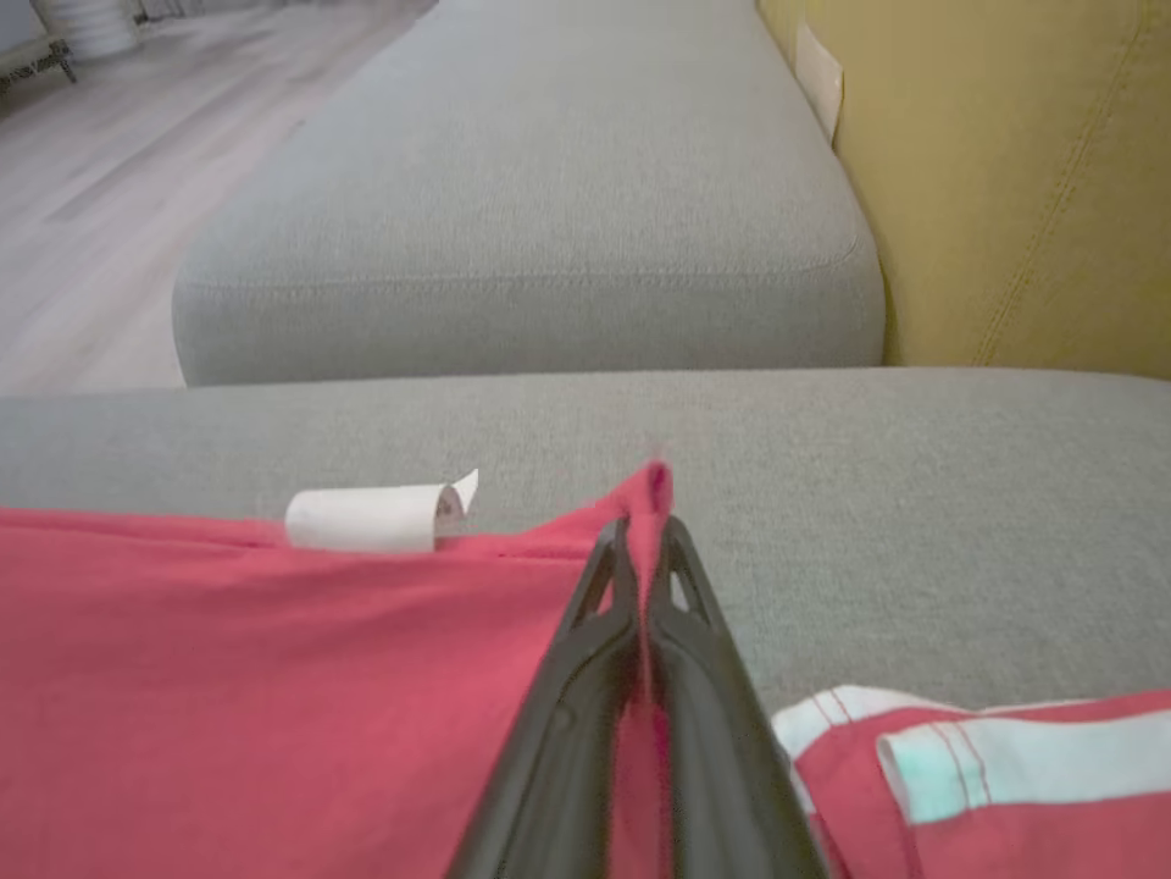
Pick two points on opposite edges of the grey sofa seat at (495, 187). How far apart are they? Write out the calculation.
Real size ≈ 50.1 cm
Endpoints: (234, 195), (844, 177)
Size in pixels = √((844 − 234)² + (195 − 177)²) = 610 px
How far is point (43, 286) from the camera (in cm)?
111.6
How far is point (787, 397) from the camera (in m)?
0.279
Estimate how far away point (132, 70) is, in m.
2.181
